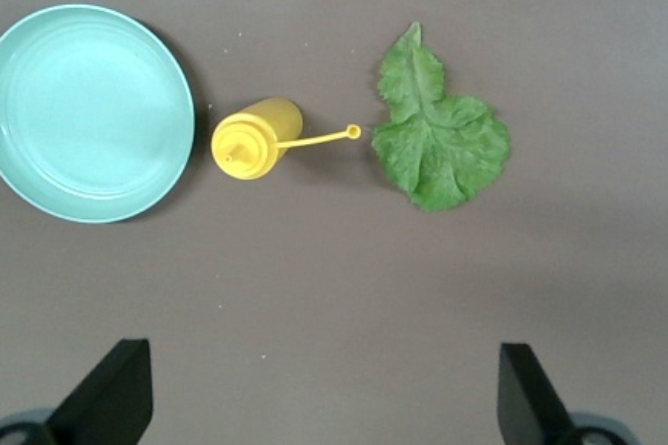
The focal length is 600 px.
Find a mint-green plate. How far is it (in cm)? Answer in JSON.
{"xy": [83, 98], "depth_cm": 54.8}
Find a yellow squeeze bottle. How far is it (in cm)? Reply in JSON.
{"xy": [254, 137], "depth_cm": 40.3}
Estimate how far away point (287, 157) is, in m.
0.558
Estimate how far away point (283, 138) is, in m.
0.442
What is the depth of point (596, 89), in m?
0.541
